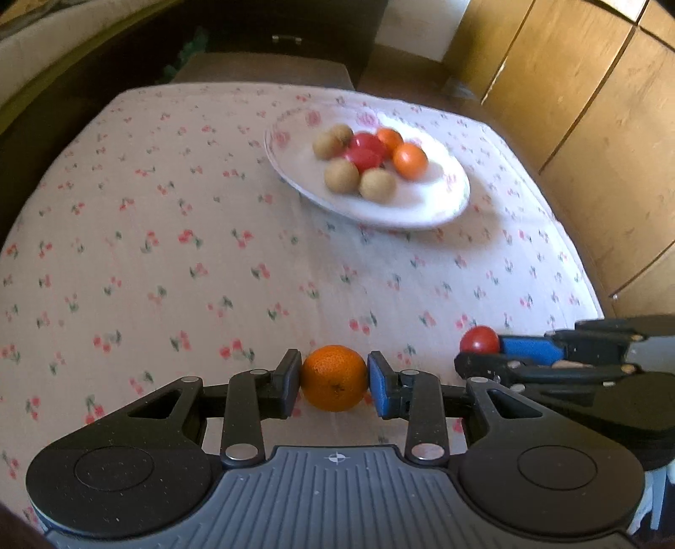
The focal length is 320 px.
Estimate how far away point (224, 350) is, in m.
0.167
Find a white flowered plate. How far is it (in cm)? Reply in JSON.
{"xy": [427, 202], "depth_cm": 26.8}
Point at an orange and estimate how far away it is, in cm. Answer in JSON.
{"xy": [333, 374], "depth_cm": 13.8}
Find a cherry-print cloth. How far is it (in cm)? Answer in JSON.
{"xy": [160, 254], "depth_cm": 18.7}
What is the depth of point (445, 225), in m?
0.271
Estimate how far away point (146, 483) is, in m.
0.044
